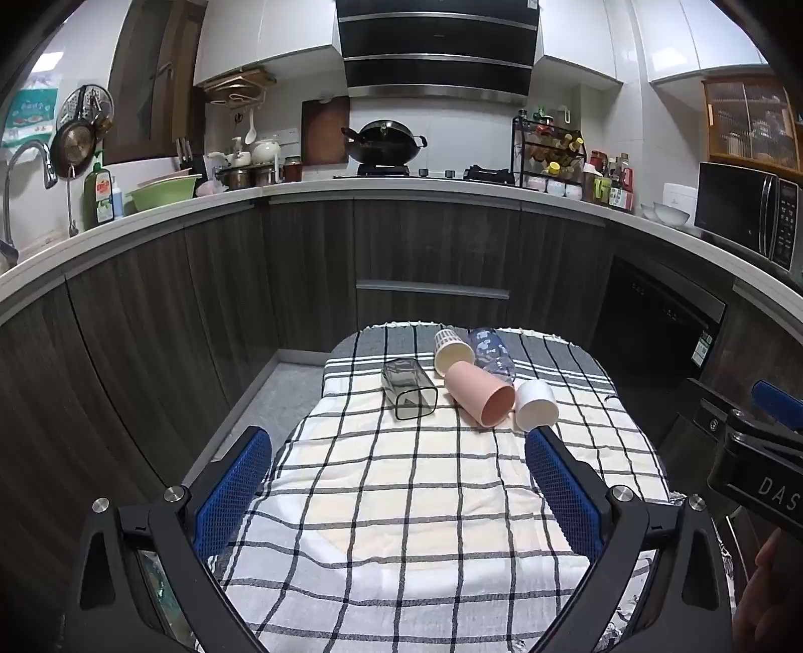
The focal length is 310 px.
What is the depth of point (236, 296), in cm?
96.0
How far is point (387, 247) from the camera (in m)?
1.067
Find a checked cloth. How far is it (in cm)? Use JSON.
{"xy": [402, 503], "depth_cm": 32.5}
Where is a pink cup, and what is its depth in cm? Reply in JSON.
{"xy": [481, 395], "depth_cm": 41.8}
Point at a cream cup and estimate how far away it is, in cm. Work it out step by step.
Location: (453, 351)
Endpoints: (433, 357), (465, 342)
Size in pixels = √((465 − 433)² + (357 − 342)²) = 35 px
Physical size ≈ 6.1 cm
Depth = focal length × physical size / size in pixels = 310 × 6.1 / 35 = 54.0 cm
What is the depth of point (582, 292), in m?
1.043
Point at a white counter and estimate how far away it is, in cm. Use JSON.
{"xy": [402, 189], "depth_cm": 94.1}
